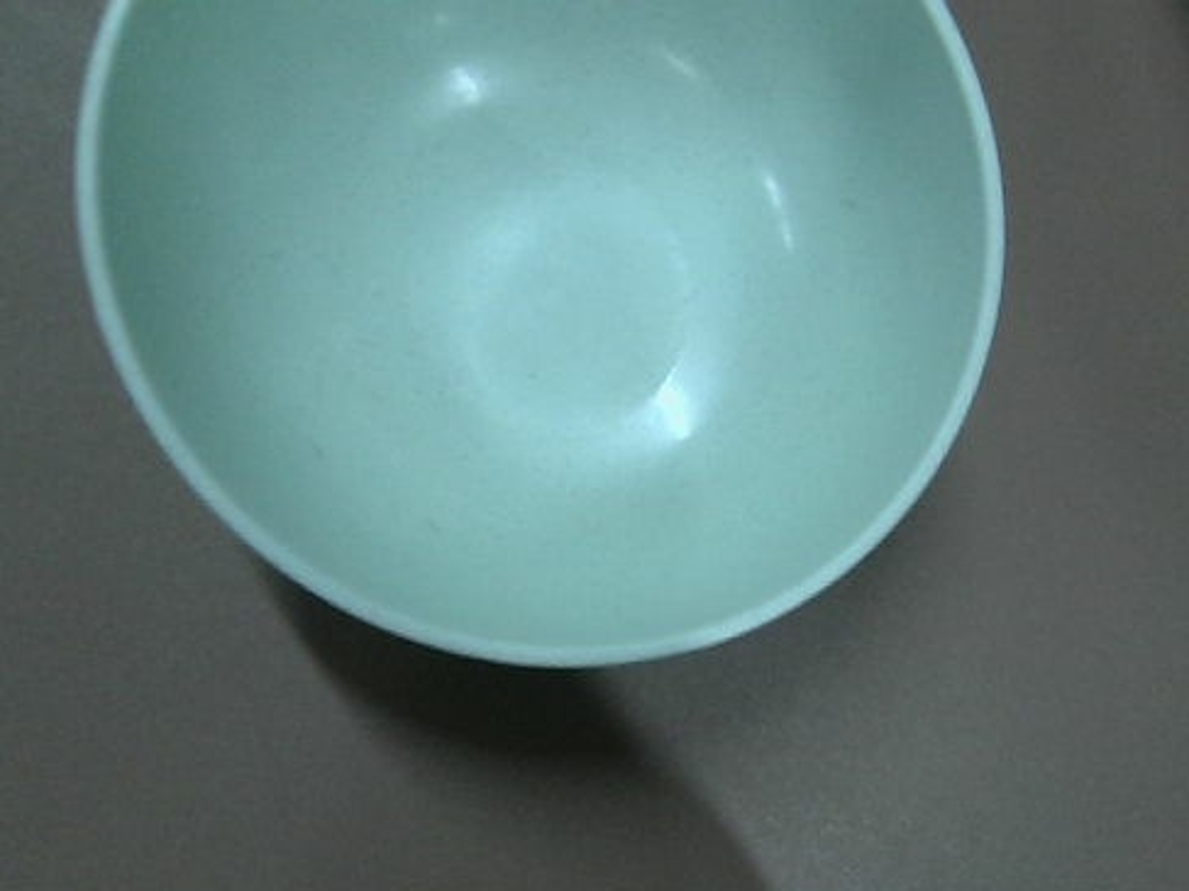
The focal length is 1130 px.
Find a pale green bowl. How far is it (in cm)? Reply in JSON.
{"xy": [562, 323], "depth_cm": 21.7}
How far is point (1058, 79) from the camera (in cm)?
24.5
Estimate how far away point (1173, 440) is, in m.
0.252
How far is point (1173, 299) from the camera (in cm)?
25.2
